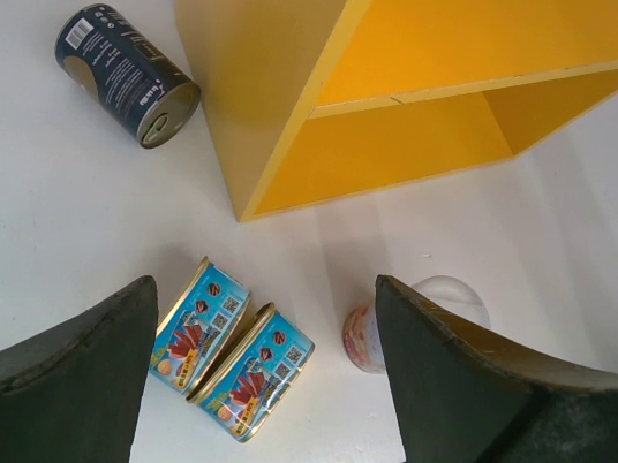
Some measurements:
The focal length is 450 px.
Operator: Width of the dark steel can at (x=127, y=74) please.
Robot: Edge to edge, the dark steel can at (x=127, y=74) spans 2.6 inches.
Operator: what depth is the dark steel can at (x=127, y=74) at
Robot: The dark steel can at (x=127, y=74) is at a depth of 14.5 inches.
